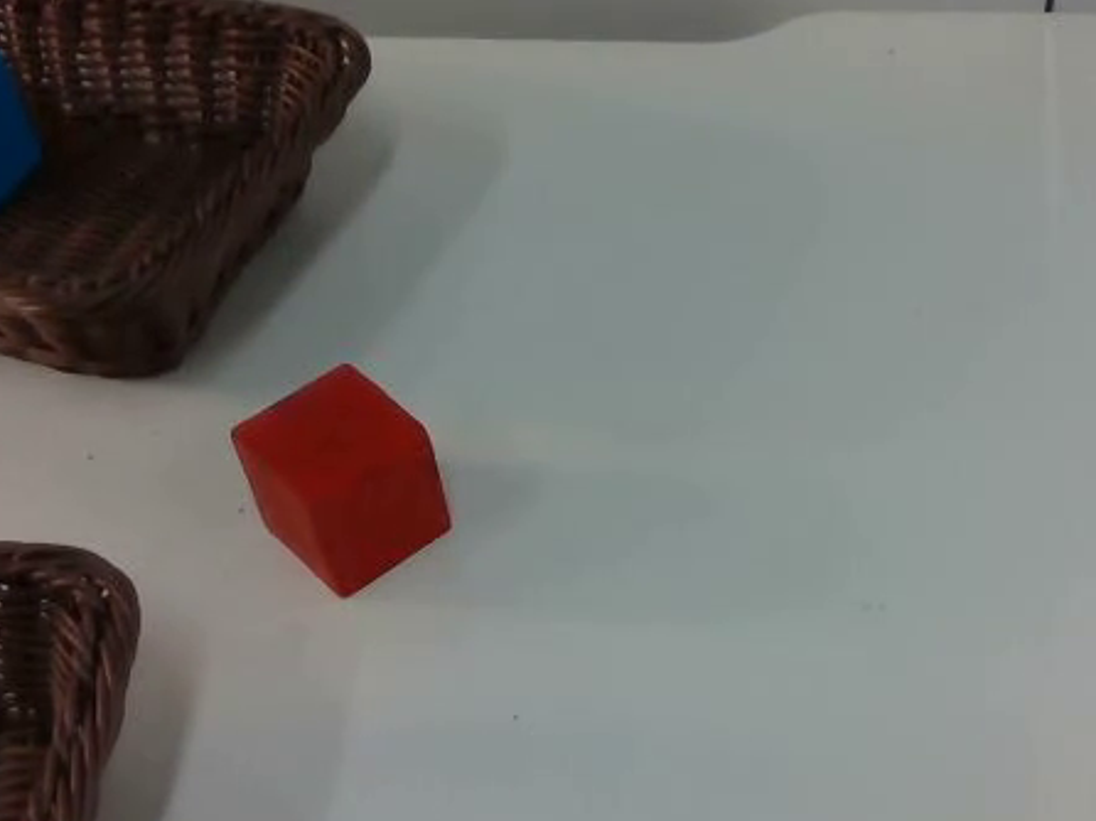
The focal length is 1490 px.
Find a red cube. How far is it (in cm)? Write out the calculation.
Location: (345, 480)
Edge pixels: (296, 392), (396, 564)
Span in the image = sqrt((396 - 296)^2 + (564 - 392)^2) = 199 px
Physical span: about 6.7 cm
Distance = focal length * physical span / span in the image = 1490 * 6.7 / 199 = 50.2 cm
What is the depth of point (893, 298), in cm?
59.2
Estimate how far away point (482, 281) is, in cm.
61.6
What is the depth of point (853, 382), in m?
0.562
